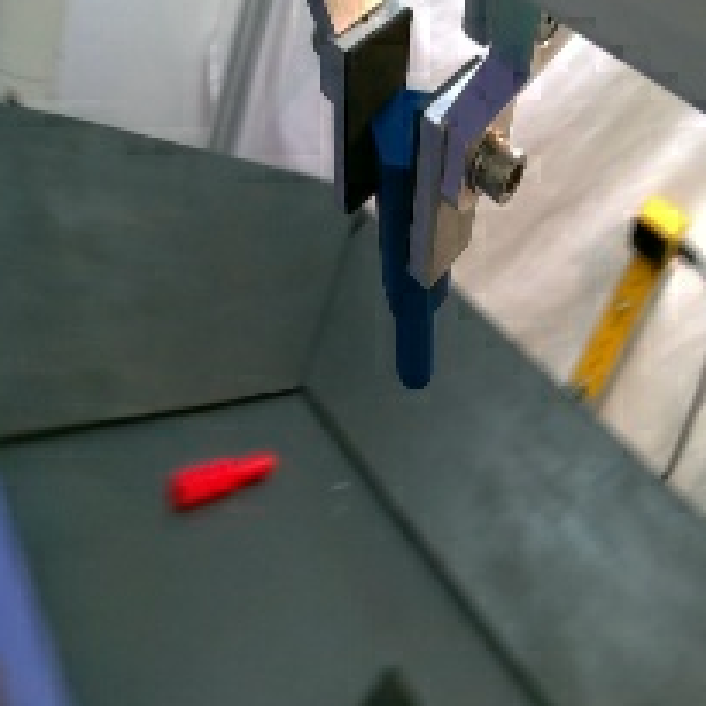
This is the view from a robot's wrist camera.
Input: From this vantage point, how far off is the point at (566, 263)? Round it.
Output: Roughly 67 centimetres from the viewpoint.
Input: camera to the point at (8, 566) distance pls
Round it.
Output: Depth: 30 centimetres.
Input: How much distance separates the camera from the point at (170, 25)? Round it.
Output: 97 centimetres from the camera.
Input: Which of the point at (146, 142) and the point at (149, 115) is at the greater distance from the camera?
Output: It would be the point at (149, 115).
